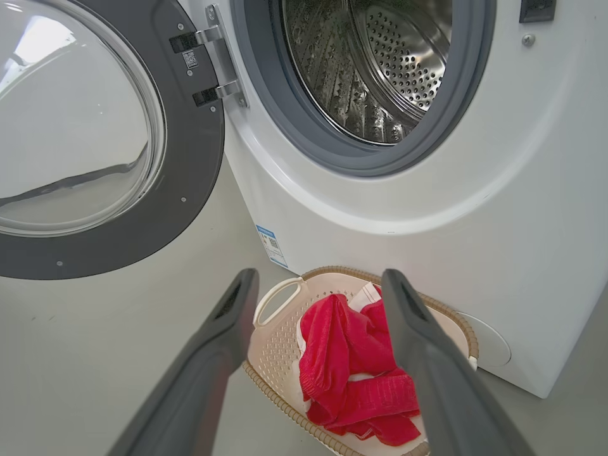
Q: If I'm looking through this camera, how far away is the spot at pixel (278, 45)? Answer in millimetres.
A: 501 mm
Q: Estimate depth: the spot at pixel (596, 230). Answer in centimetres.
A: 25 cm
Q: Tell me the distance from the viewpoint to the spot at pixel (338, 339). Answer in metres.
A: 0.41 m
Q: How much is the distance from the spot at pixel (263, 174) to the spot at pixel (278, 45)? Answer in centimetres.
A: 20 cm
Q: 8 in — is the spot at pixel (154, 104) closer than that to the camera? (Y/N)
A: N
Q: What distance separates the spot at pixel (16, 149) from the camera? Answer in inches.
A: 16 in
